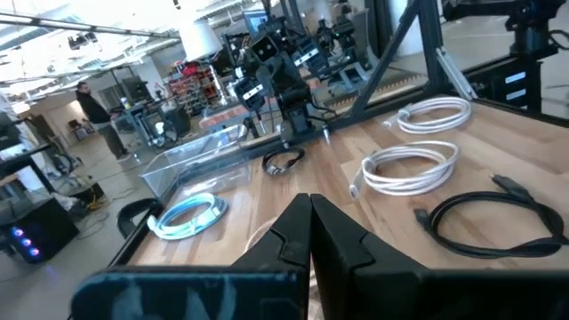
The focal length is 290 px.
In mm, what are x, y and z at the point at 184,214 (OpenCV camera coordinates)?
(-215, 110, 607)

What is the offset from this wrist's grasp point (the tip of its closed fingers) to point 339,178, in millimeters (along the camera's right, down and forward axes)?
(85, 9, 410)

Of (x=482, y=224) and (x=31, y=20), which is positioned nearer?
(x=482, y=224)

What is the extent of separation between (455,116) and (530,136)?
0.139 m

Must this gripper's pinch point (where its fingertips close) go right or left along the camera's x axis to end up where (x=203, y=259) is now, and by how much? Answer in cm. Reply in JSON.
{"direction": "left", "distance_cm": 13.9}

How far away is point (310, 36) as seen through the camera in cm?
54.1

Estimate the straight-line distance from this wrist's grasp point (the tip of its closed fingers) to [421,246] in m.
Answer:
0.259

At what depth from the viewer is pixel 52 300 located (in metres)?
2.189

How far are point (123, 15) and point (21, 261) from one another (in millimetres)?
3456

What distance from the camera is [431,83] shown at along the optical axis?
2.376 ft

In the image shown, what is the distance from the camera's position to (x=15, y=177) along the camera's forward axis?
3189 mm

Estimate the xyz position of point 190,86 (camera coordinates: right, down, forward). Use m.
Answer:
(-1.536, -1.220, 4.603)

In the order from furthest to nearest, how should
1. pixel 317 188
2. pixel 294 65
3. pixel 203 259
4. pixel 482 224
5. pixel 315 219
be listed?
1. pixel 294 65
2. pixel 317 188
3. pixel 203 259
4. pixel 482 224
5. pixel 315 219

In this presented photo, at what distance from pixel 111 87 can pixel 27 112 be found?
1117mm

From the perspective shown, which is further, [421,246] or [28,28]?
[28,28]

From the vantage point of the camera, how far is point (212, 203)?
0.603 meters

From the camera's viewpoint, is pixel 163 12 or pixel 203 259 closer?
pixel 203 259

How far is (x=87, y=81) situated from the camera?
4343mm

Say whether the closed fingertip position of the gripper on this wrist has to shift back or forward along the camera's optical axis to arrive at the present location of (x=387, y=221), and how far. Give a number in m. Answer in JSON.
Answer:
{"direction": "forward", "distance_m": 0.261}

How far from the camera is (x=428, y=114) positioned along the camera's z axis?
0.642m

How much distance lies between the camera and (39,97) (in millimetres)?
4115

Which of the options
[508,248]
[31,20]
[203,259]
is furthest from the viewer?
[31,20]

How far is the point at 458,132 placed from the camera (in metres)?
0.512

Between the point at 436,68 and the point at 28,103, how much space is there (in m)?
5.259

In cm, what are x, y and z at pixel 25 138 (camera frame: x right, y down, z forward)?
(-321.5, -30.2, 350.5)

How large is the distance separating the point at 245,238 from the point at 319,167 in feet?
0.716

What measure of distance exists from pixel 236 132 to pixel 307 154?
0.194m
